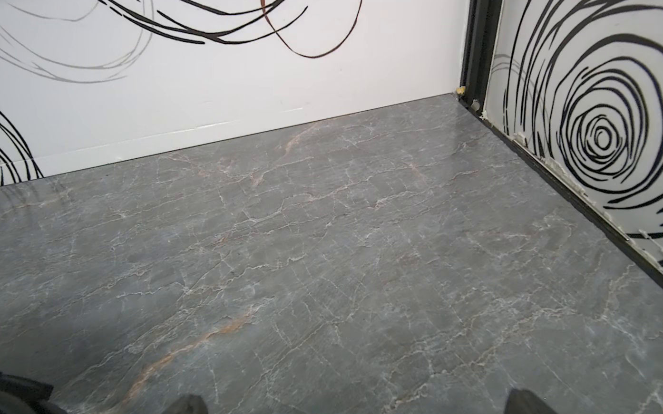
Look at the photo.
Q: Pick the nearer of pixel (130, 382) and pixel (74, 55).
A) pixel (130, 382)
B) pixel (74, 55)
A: A) pixel (130, 382)
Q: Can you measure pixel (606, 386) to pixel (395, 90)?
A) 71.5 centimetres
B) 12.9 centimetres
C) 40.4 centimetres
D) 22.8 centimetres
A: C) 40.4 centimetres
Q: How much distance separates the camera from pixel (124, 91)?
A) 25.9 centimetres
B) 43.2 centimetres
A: B) 43.2 centimetres
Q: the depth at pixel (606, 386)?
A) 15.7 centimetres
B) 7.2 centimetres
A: A) 15.7 centimetres
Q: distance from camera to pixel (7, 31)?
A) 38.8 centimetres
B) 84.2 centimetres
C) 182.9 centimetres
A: A) 38.8 centimetres
